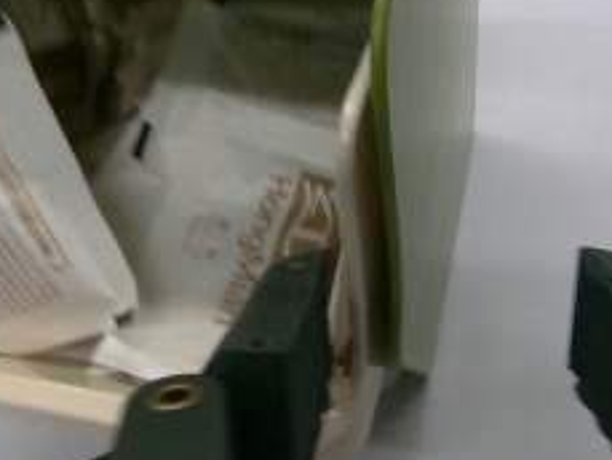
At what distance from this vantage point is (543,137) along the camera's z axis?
23.9 cm

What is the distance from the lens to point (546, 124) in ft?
0.80

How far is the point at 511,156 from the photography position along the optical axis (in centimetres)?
23.5

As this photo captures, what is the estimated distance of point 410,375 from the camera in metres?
0.18

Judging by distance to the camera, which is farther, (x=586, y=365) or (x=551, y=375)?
(x=551, y=375)

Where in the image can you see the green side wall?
[428,140]

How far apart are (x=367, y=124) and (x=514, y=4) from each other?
27.3 centimetres

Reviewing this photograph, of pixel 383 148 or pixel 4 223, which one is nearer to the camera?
pixel 383 148

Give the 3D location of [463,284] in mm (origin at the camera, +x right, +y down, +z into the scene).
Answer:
(56, 19, 199)

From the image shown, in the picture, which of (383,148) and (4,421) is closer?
(383,148)

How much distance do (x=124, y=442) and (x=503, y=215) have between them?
0.18 metres

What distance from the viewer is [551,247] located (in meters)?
0.20

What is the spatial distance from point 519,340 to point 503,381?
1.6cm

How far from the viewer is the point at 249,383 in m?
0.07

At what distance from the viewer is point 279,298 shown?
8.5 centimetres

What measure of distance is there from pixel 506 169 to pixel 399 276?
149 mm

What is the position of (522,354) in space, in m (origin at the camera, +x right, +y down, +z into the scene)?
(0.070, 0.040, 0.177)

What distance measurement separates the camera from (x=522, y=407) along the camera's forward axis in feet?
0.54
